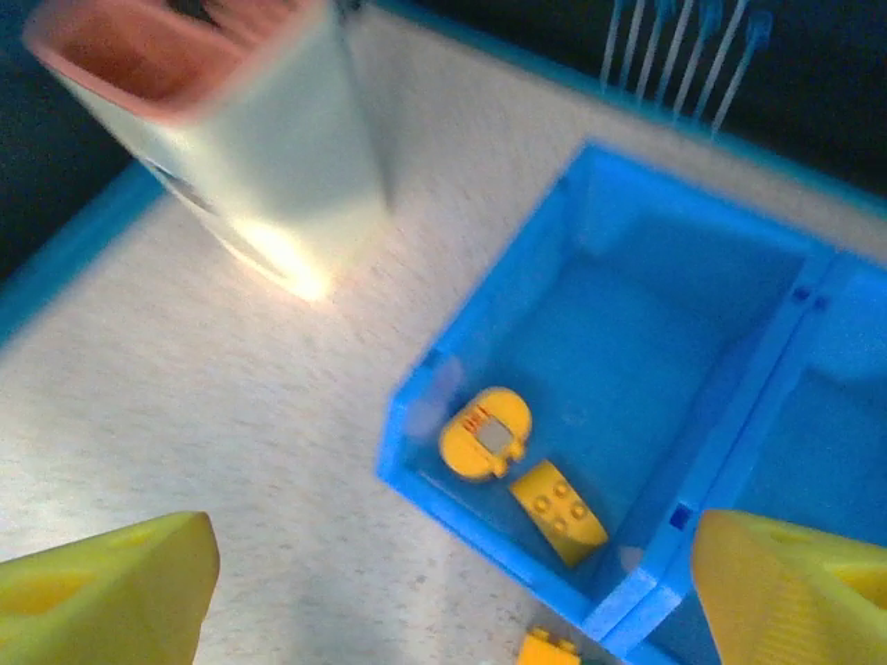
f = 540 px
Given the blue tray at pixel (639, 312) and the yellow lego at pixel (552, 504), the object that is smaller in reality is the yellow lego.
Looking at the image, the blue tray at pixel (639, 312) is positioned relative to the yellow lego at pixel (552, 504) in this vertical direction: up.
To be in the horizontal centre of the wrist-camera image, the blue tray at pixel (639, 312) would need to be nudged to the left.
